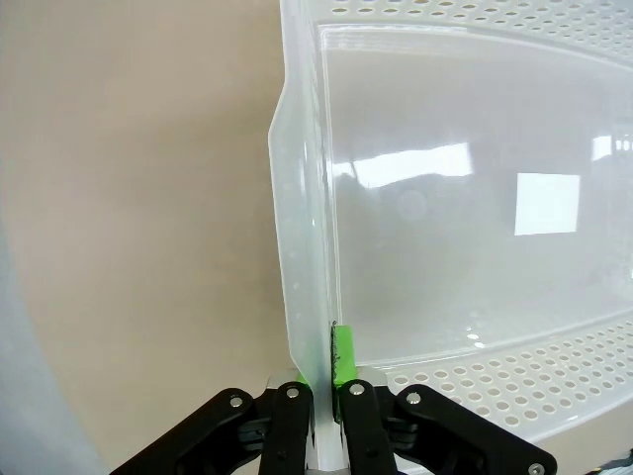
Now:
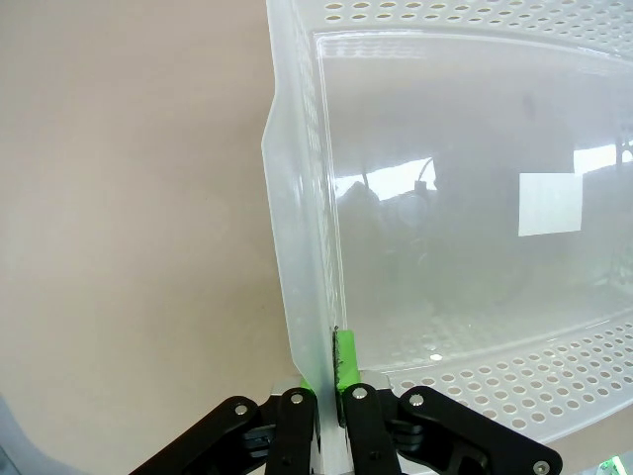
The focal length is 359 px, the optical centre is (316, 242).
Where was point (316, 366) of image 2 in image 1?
moved
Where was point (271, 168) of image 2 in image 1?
moved
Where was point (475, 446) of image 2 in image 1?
on the gripper
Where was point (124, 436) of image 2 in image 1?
out of view
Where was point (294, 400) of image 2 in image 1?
on the gripper
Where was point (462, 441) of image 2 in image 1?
on the gripper
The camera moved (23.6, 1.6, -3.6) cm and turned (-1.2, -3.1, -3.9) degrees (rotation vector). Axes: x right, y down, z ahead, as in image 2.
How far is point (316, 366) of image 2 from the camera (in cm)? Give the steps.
Same point in image 1: it moved, so can't triangulate
Depth by eye ≈ 10.7 cm
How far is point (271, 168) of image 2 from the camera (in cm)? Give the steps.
Same point in image 1: it moved, so can't triangulate
Depth by eye ≈ 9.6 cm
